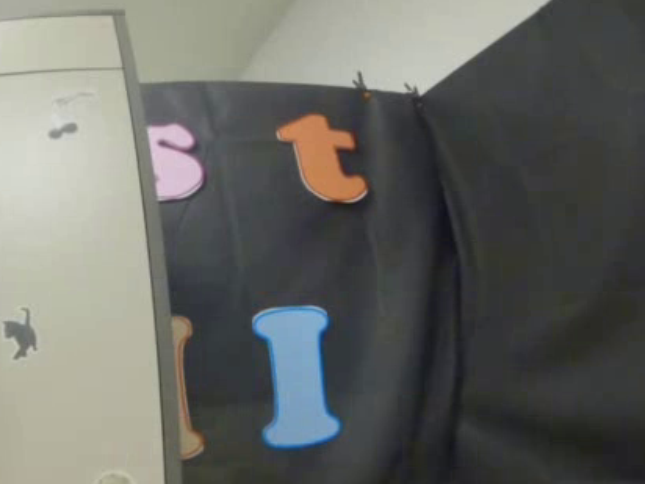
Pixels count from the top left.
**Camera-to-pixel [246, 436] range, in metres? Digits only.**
0.93

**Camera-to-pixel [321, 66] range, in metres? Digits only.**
1.97

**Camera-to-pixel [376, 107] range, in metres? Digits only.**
1.36

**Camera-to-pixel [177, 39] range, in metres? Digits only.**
2.30

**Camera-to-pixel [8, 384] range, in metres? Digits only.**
0.36

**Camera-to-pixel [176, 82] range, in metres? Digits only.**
1.26

